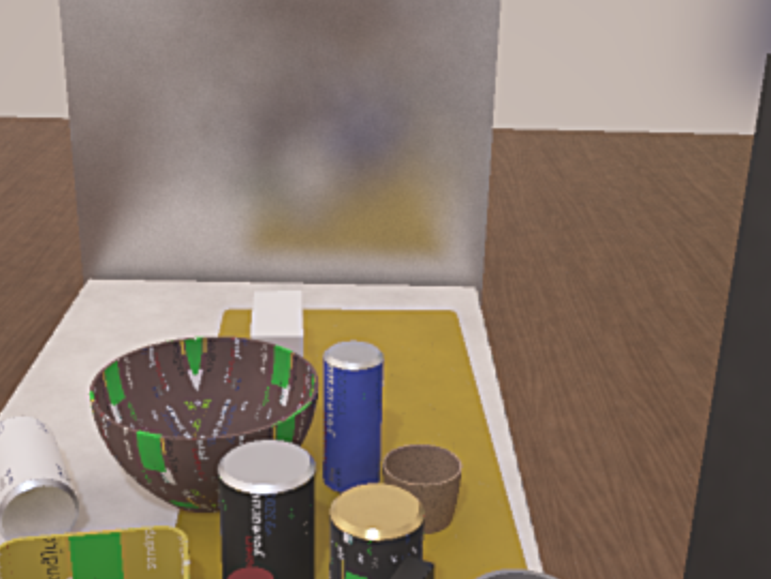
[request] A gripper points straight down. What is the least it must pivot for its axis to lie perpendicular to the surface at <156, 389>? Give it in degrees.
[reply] 68
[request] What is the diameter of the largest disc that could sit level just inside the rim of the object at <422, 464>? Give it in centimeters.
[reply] 6.5
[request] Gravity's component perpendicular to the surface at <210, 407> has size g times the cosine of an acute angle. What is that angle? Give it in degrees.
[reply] 57
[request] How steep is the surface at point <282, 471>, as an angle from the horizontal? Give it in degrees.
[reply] 1
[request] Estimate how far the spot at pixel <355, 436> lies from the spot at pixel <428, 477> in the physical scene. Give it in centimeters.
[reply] 7.9
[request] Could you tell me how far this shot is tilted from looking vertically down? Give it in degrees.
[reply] 68
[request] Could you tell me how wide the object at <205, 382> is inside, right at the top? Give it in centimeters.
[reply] 19.2
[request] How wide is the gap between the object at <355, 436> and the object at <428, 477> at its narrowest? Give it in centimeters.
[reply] 2.0
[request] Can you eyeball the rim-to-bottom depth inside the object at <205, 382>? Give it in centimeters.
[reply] 10.2
